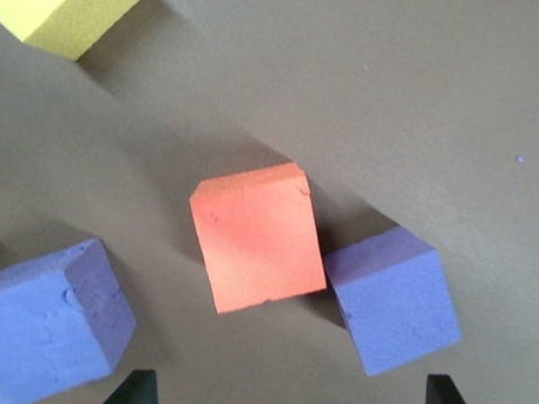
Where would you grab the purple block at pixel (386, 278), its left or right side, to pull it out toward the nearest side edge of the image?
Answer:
right
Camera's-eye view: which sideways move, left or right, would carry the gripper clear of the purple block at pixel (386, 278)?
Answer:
left
